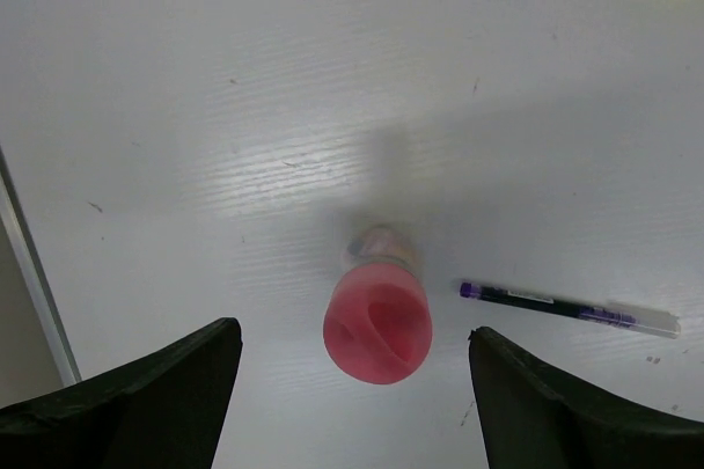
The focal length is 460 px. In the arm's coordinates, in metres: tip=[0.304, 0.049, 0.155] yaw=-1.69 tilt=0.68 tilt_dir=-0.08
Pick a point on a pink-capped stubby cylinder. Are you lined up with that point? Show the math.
Pink-capped stubby cylinder: pixel (376, 319)
Where the gripper would land if it went straight down: (355, 317)
Offset right in the picture ~ 0.007 m
Offset up in the picture ~ -0.001 m
Picture right, in the arm's axes = (cos(yaw), sin(yaw)) = (cos(-1.69), sin(-1.69)) = (-0.119, -0.993)
Picture up, in the arm's axes = (-sin(yaw), cos(yaw)) = (0.993, -0.119)
Move = offset right * picture right + offset up * picture up = 0.007 * (-0.119, -0.993) + (-0.001) * (0.993, -0.119) = (-0.002, -0.007) m
New position = tip + move = (0.304, 0.049) + (-0.002, -0.007) = (0.302, 0.042) m
Length of the move = sqrt((-0.002)**2 + (-0.007)**2) = 0.007 m
Lined up (within 0.02 m)? 0.007 < 0.02, so yes
